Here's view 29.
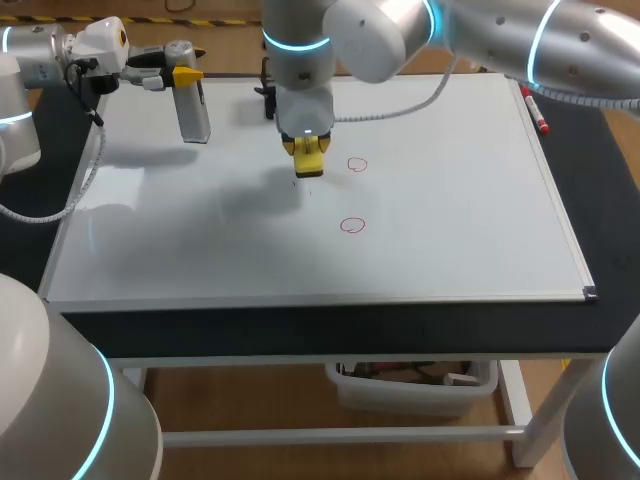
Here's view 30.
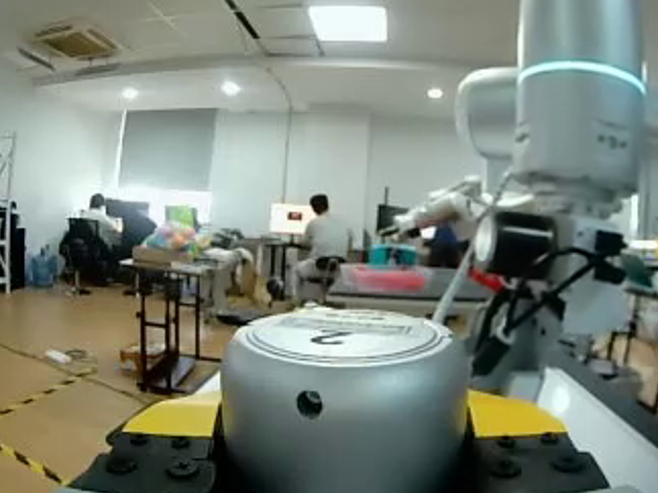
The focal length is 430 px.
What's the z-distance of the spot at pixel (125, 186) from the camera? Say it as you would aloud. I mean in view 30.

Five hundred thirteen centimetres.

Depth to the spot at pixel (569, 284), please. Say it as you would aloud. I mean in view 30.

Twenty-three centimetres.

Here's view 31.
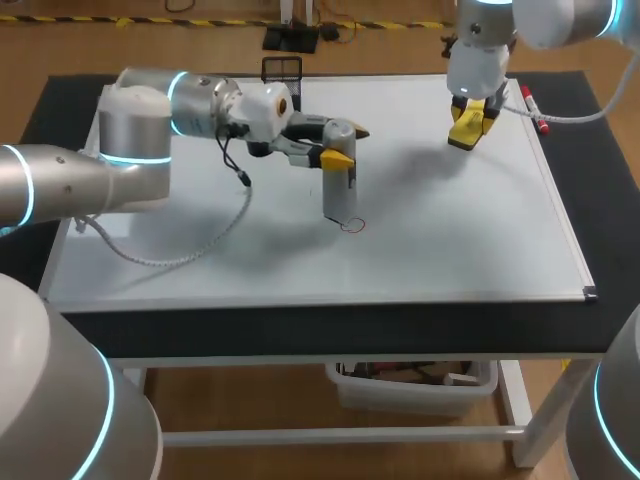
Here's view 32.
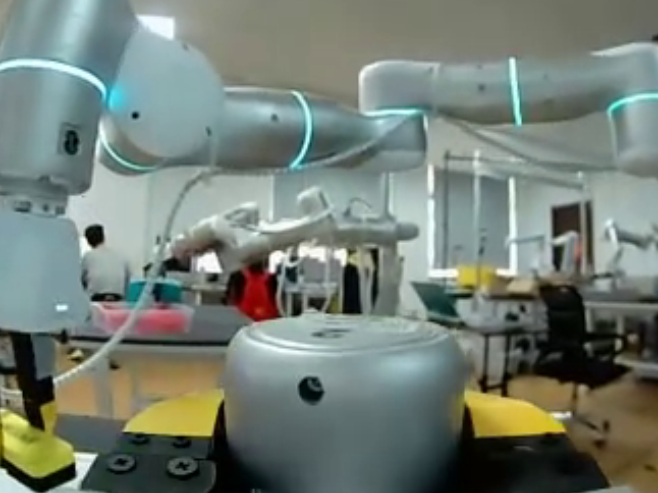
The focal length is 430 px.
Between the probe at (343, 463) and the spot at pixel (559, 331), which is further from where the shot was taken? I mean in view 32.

The spot at pixel (559, 331).

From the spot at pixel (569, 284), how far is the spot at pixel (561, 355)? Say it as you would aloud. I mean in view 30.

Seventy centimetres.

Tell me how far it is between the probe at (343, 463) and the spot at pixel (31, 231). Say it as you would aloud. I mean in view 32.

Twenty-seven centimetres.

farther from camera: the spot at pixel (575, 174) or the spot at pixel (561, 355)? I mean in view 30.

The spot at pixel (561, 355).

